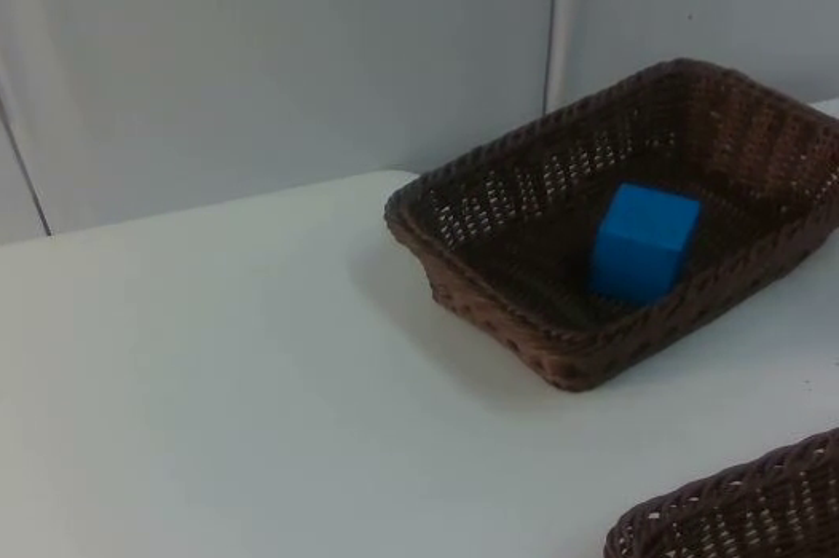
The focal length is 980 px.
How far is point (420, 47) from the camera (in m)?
0.708
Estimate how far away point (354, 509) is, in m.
0.550
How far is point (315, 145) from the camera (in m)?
0.746
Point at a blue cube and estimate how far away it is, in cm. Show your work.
Location: (645, 241)
Edges: (622, 303), (659, 190)
Span in pixels = sqrt((659 - 622)^2 + (303 - 190)^2) = 119 px
True span: about 7.3 cm
Distance = focal length * true span / span in pixels = 980 * 7.3 / 119 = 60.1 cm
